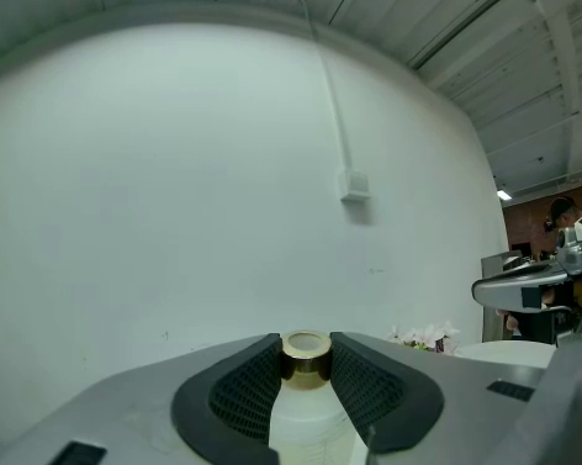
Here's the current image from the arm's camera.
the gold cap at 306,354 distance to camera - 9 cm.
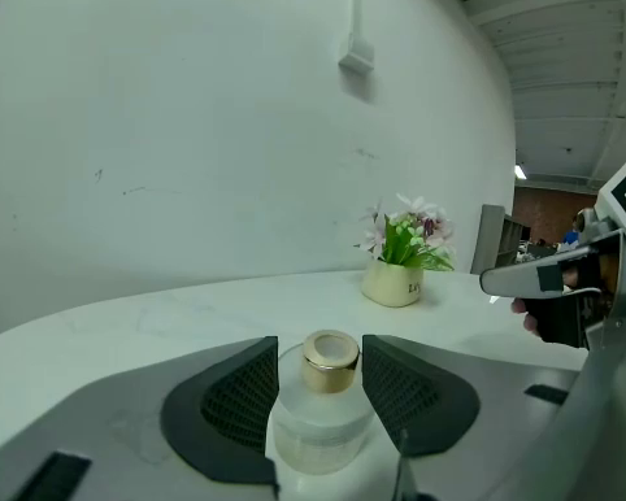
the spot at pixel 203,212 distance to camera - 34 cm.
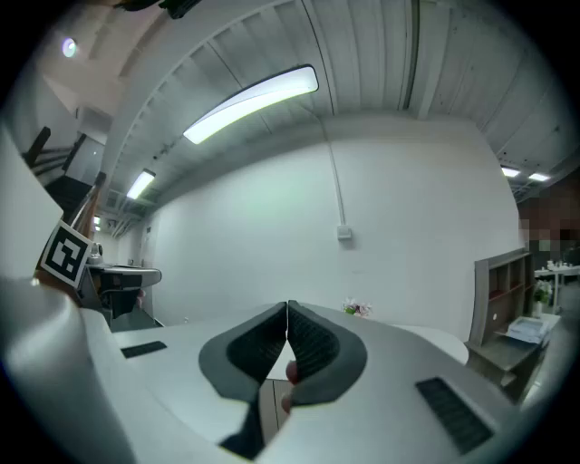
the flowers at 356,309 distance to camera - 57 cm.
